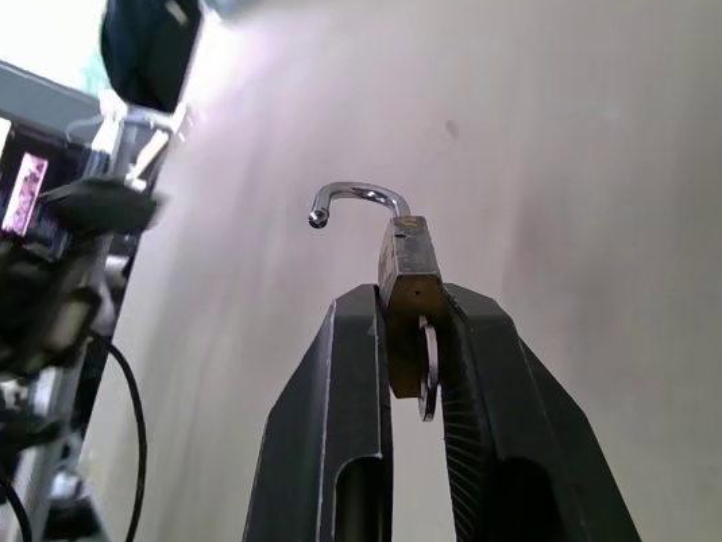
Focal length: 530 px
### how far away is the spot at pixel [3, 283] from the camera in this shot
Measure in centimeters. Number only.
20.4

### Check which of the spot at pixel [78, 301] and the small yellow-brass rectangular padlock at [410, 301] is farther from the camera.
spot at pixel [78, 301]

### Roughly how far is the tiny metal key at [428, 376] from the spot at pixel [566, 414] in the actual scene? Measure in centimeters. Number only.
2.3

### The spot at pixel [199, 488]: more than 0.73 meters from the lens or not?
no

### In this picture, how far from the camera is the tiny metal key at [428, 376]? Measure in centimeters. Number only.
8.2

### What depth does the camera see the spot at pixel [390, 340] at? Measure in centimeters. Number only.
8.9

